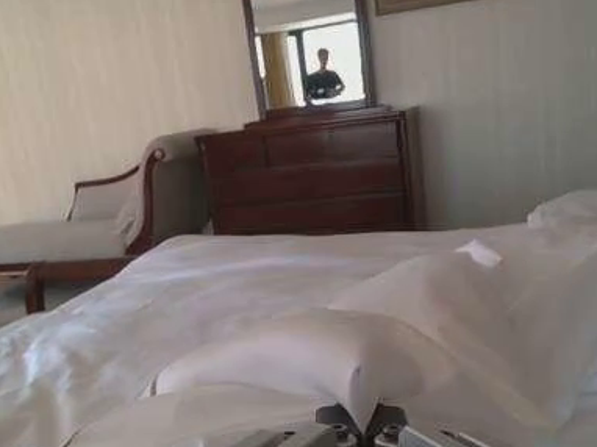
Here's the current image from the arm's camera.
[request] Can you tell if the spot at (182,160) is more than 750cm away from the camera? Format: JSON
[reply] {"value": false}
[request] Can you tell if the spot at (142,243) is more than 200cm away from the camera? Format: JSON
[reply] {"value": true}
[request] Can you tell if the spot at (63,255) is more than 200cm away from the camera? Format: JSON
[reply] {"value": true}
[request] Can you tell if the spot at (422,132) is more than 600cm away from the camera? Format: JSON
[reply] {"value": false}
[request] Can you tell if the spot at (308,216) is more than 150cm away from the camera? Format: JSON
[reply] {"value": true}
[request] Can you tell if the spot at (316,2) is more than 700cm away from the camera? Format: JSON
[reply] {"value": false}
